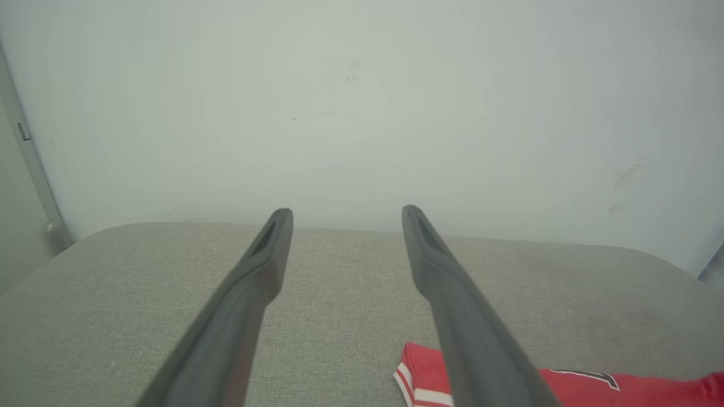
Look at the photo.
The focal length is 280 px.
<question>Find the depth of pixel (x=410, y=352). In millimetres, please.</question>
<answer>268</answer>
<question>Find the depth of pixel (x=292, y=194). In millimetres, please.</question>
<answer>651</answer>
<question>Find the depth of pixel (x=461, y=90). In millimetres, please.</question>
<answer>581</answer>
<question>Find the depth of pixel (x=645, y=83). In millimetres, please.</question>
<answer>603</answer>
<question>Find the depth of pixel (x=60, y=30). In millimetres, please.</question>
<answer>492</answer>
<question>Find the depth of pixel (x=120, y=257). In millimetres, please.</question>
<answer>377</answer>
